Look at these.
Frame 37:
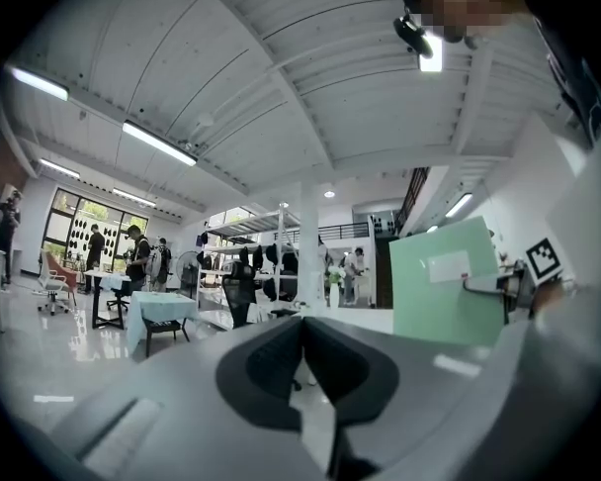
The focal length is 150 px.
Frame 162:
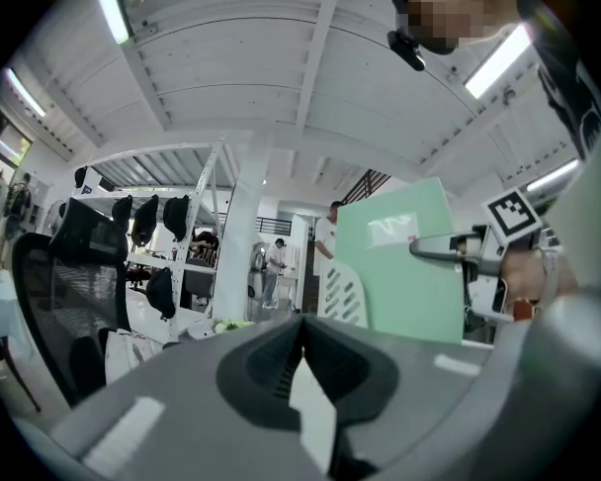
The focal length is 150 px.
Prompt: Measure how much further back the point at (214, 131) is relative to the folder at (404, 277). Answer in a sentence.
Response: From the camera, the point at (214, 131) is more distant than the folder at (404, 277) by 4.0 ft.

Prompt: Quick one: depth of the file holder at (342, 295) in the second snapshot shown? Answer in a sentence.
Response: In camera coordinates, the file holder at (342, 295) in the second snapshot shown has a depth of 0.9 ft.

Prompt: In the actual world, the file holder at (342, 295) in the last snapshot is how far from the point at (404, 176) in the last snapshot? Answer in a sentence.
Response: The vector from the file holder at (342, 295) in the last snapshot to the point at (404, 176) in the last snapshot has a length of 8.2 ft.

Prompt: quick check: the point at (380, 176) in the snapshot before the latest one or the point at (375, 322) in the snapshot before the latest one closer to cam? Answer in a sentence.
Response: Of the point at (380, 176) in the snapshot before the latest one and the point at (375, 322) in the snapshot before the latest one, the lower depth value goes to the point at (375, 322) in the snapshot before the latest one.

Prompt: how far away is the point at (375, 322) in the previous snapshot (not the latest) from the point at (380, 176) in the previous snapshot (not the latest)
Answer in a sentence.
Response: Going straight from the point at (380, 176) in the previous snapshot (not the latest) to the point at (375, 322) in the previous snapshot (not the latest) covers 26.0 ft.

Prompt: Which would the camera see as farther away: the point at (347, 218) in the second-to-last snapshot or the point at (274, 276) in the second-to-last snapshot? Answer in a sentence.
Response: Of the point at (347, 218) in the second-to-last snapshot and the point at (274, 276) in the second-to-last snapshot, the one farther from the camera is the point at (347, 218) in the second-to-last snapshot.

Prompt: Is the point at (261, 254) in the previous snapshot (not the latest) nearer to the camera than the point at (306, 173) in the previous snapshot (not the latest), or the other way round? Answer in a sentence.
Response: Checking the point at (306, 173) in the previous snapshot (not the latest) against the point at (261, 254) in the previous snapshot (not the latest), the one with less depth is the point at (261, 254) in the previous snapshot (not the latest).

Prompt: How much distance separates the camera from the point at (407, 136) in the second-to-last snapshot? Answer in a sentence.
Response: The picture puts the point at (407, 136) in the second-to-last snapshot at a depth of 5.2 ft.

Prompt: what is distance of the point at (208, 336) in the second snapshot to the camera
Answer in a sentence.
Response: The distance from the camera to the point at (208, 336) in the second snapshot is 2.1 ft.

